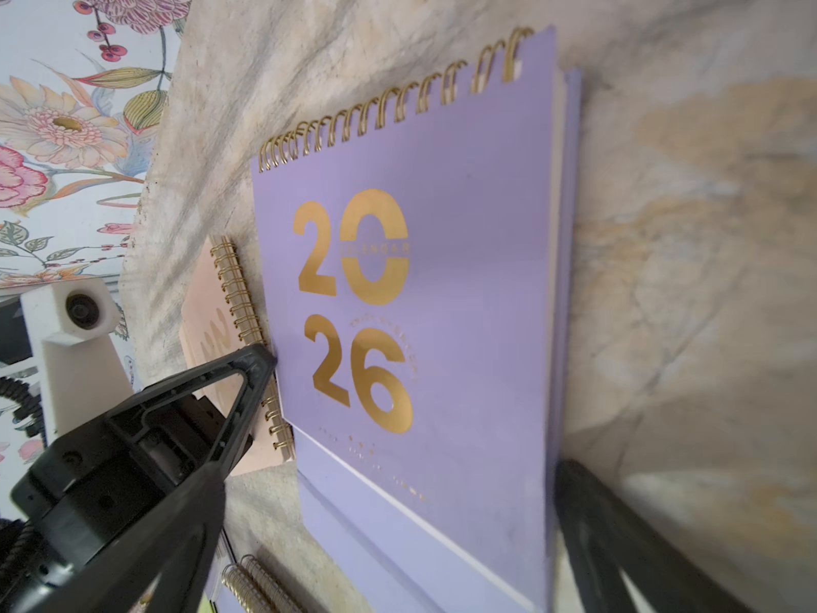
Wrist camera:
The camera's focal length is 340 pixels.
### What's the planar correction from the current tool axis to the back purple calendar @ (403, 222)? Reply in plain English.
Aligning the claw with the back purple calendar @ (403, 222) in the gripper's frame takes 0.3cm to the right and 5.9cm up.

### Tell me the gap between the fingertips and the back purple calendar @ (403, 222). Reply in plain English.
The back purple calendar @ (403, 222) lies roughly 7.2cm from the fingertips.

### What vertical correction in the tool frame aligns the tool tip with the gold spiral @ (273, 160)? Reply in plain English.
The gripper's vertical error to the gold spiral @ (273, 160), expressed in its own frame, is 6.9cm up.

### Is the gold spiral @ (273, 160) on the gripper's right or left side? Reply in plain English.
Horizontally, the gold spiral @ (273, 160) is offset from the gripper to the left.

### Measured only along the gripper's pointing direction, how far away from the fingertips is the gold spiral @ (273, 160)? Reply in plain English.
For the fingertips to be even with the gold spiral @ (273, 160), the arm must advance 10.4cm.

